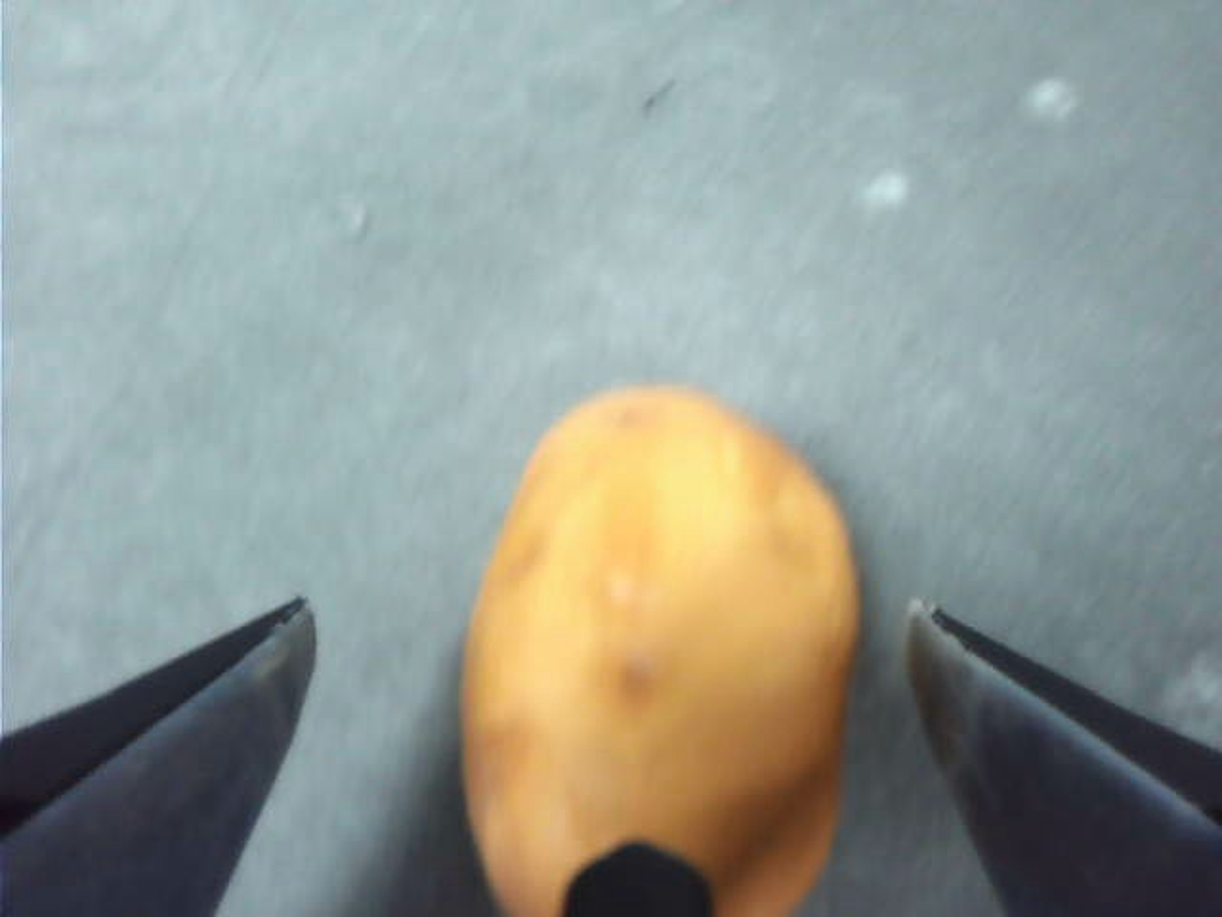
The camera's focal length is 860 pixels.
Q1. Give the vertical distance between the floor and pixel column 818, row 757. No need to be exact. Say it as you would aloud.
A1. four centimetres

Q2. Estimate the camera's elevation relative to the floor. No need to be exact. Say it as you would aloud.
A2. sixteen centimetres

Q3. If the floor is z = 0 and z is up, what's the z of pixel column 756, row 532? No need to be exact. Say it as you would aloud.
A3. five centimetres

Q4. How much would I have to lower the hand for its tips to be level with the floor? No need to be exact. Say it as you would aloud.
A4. three centimetres

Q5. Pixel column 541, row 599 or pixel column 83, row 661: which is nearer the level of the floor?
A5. pixel column 83, row 661

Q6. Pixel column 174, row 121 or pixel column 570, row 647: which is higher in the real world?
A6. pixel column 570, row 647

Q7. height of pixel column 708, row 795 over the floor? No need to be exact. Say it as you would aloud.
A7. five centimetres

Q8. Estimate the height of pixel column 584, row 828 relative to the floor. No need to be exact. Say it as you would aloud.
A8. five centimetres

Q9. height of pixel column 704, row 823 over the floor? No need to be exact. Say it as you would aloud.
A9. five centimetres

